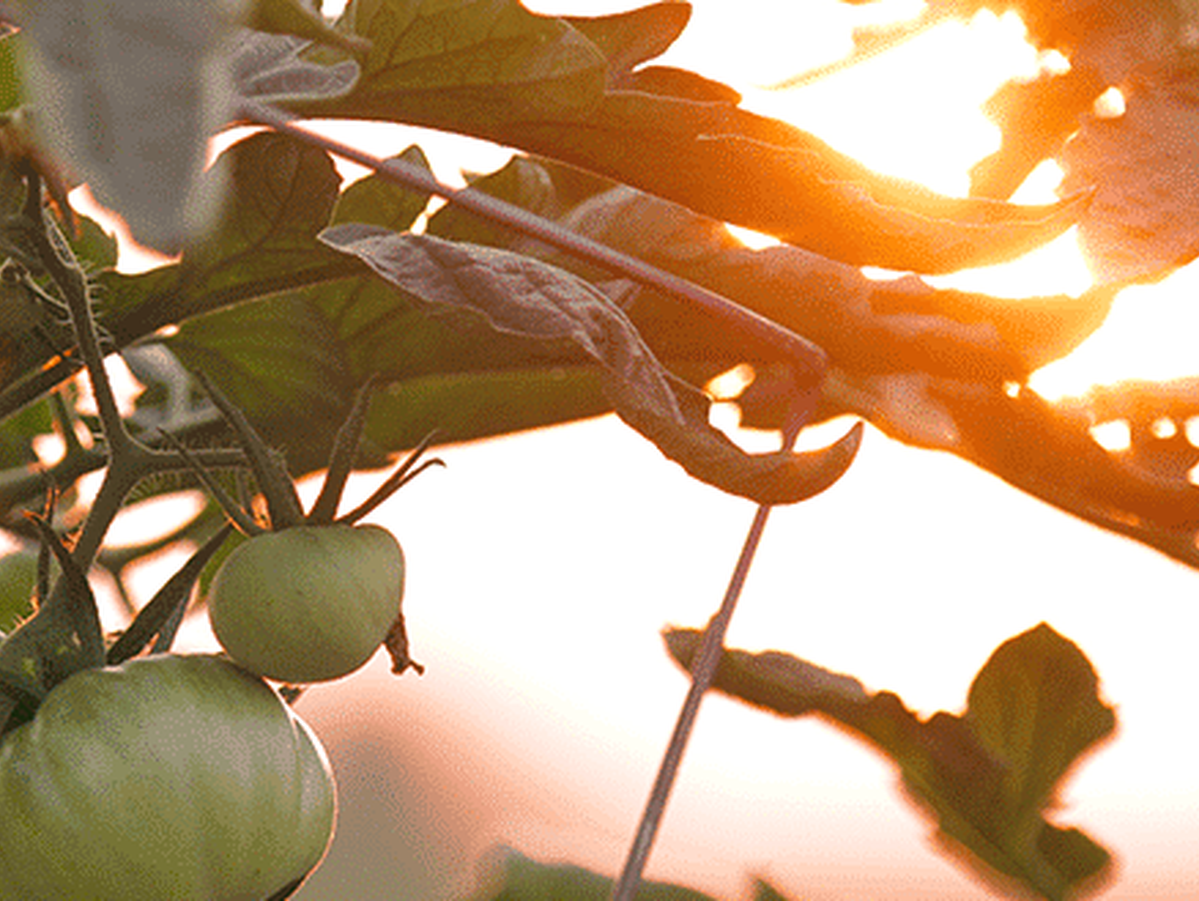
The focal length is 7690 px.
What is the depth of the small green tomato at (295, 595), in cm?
143.1
